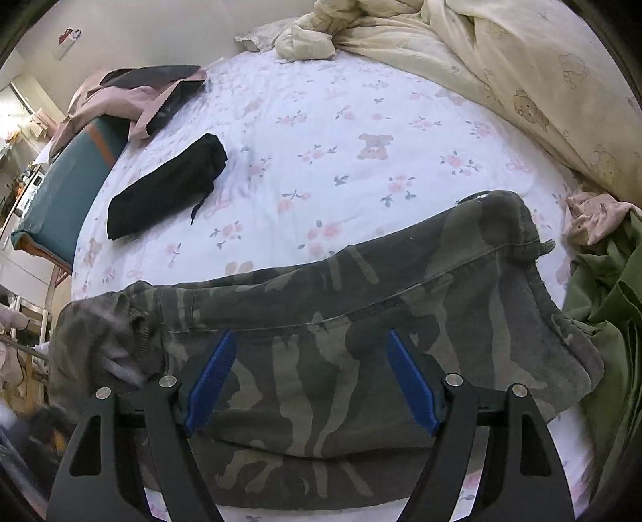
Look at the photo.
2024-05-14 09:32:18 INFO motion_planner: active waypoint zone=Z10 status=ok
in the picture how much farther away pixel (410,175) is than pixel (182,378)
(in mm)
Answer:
Estimated 194 mm.
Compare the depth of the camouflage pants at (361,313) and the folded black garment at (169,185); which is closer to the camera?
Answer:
Should be the camouflage pants.
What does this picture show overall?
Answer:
A robot's two-fingered grippers with blue pads reach over a camouflage garment laid on a floral bed sheet, with other clothes and a cream duvet around it.
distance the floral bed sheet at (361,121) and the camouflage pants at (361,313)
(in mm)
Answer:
Approximately 305 mm.
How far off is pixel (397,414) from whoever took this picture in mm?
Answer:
Pixel (397,414) sits about 163 mm away.
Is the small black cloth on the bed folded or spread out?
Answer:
It is folded into a compact bundle.
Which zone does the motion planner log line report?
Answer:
The log line reports zone Z10.
